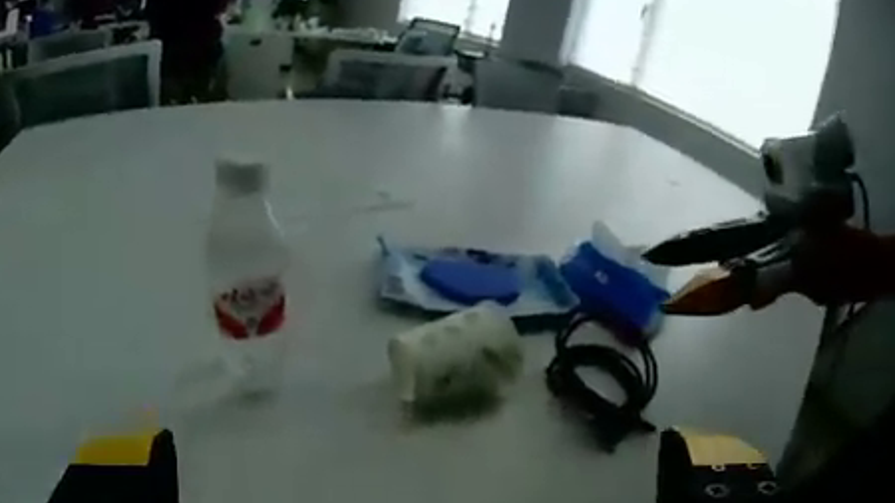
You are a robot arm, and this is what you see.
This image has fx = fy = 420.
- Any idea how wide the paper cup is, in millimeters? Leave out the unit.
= 103
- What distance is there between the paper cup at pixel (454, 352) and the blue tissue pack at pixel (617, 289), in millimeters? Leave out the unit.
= 258
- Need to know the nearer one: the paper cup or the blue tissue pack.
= paper cup
